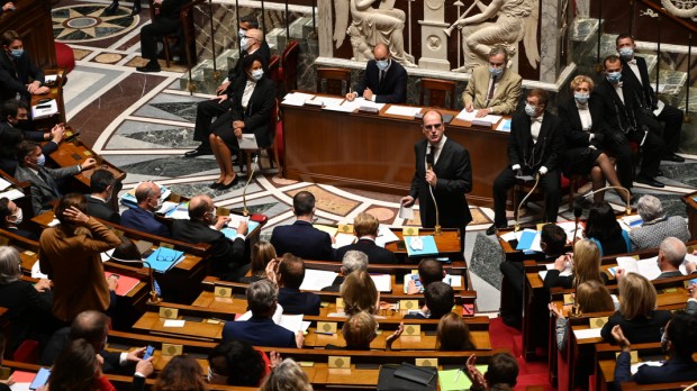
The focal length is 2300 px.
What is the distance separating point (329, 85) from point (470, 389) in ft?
39.6

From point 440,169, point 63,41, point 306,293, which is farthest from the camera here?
point 63,41

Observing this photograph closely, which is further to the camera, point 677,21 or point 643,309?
point 677,21

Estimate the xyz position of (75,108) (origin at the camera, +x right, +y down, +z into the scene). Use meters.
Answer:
(-3.17, -1.01, 26.81)

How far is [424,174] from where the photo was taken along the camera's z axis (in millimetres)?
18328

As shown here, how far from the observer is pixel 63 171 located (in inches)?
786

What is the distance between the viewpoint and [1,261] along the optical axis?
14.3 metres

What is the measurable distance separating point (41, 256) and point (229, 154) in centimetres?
841

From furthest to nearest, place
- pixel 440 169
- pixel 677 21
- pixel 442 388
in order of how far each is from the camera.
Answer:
pixel 677 21 > pixel 440 169 > pixel 442 388

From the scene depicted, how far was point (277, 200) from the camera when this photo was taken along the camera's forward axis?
22.2 meters

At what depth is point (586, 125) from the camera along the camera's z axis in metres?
20.7

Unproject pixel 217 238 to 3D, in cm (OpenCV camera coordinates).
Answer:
(-97, 32, 1700)

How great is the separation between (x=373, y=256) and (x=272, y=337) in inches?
131

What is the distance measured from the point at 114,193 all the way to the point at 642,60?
5.33 metres

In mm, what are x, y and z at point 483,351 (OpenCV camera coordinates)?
(760, 873, 12922)

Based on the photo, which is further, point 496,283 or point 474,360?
point 496,283

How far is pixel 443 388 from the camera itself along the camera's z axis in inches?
486

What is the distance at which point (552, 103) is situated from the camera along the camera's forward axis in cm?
2250

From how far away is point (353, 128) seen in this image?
22.2 meters

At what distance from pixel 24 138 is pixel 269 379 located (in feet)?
29.8

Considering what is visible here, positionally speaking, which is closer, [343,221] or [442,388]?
[442,388]

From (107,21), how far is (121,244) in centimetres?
1700

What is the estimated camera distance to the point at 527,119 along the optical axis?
19.9m
